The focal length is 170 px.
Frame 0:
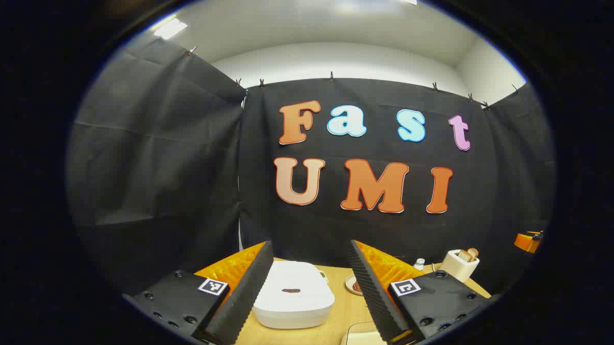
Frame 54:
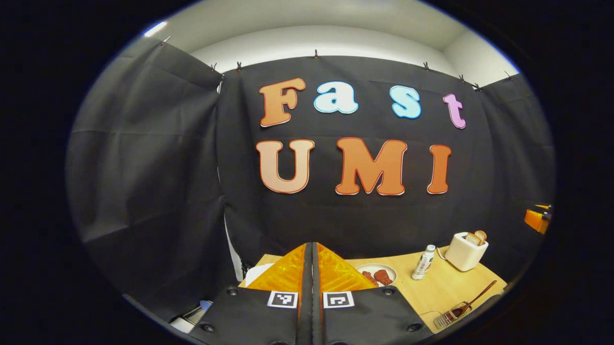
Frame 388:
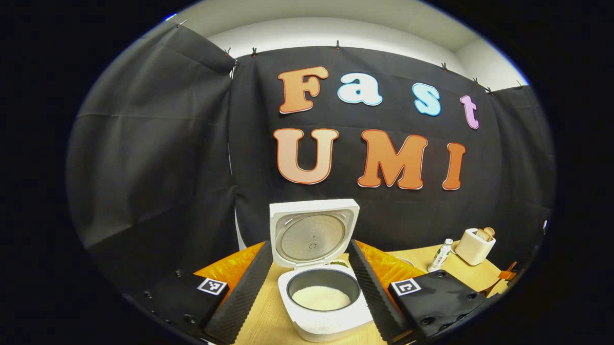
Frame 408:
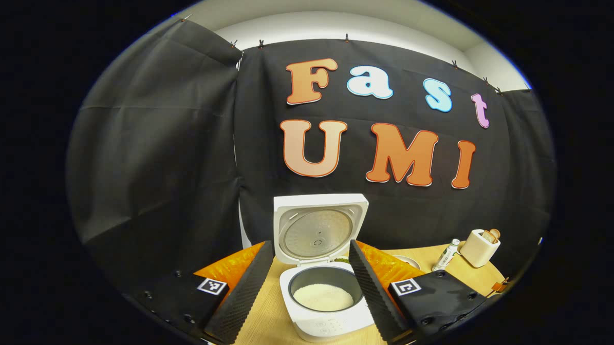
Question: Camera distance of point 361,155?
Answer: 0.726 meters

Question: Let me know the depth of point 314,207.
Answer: 0.345 meters

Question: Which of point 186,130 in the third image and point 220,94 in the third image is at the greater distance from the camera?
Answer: point 220,94 in the third image

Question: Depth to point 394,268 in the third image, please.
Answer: 0.085 meters

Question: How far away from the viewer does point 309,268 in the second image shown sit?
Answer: 0.095 meters

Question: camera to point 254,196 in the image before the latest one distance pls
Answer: 0.927 meters

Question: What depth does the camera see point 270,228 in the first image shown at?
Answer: 1.025 meters

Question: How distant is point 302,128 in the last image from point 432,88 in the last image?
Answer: 0.780 meters

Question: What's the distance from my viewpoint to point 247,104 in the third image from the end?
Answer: 0.898 meters

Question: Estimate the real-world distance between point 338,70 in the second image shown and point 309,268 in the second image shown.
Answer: 1.040 meters

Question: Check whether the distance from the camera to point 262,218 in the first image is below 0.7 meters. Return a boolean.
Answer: false

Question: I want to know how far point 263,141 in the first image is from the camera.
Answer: 1.082 meters

